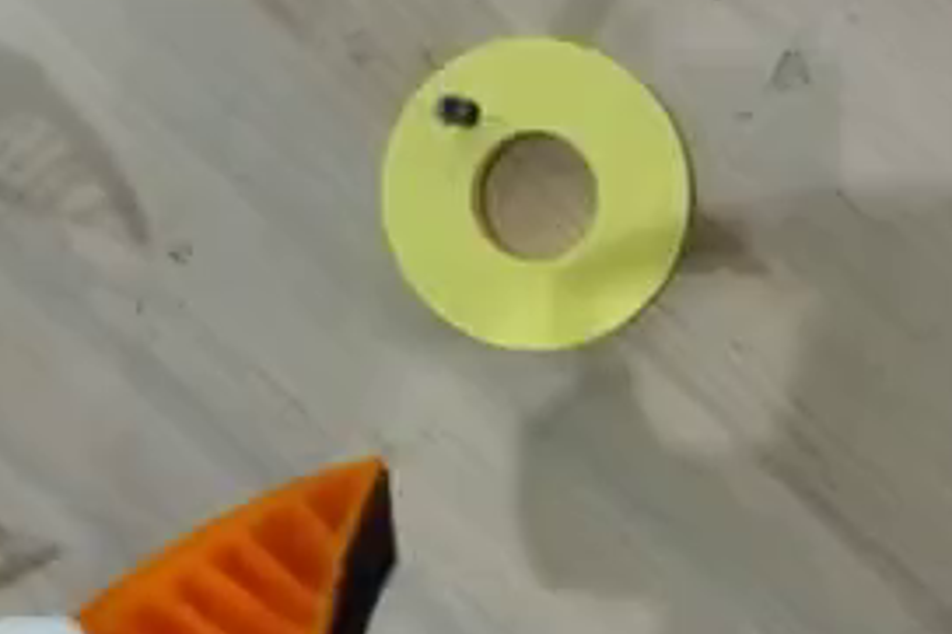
Any idea how wide the yellow disc is? Use a full sentence. Answer: For the yellow disc, the width is 0.087 meters.
How much distance separates the camera from the yellow disc? Use a full sentence. Answer: The range from the camera to the yellow disc is 0.360 meters.
